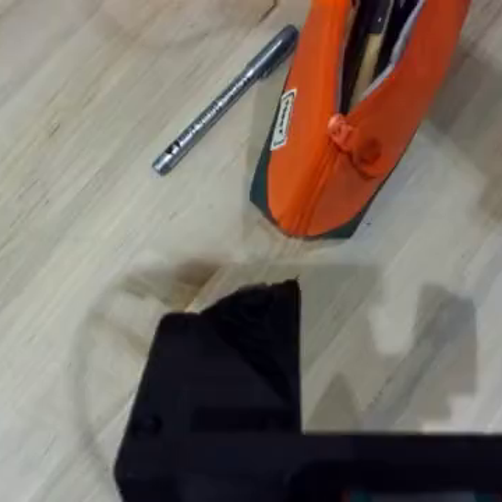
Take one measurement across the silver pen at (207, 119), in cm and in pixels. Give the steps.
Actual size ≈ 14.4 cm
Edges: (156, 171), (297, 30)
Size in the image = √((297 − 156)² + (171 − 30)²) = 199 px
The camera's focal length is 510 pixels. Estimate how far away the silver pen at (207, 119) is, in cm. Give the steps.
Depth = focal length × actual size / size in the image = 510 × 14.4 / 199 = 36.9 cm
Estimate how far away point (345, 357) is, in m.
0.347
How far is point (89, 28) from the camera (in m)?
0.357
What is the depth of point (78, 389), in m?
0.327
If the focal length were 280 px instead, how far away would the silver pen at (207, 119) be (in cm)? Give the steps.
Depth = focal length × actual size / size in the image = 280 × 14.4 / 199 = 20.3 cm
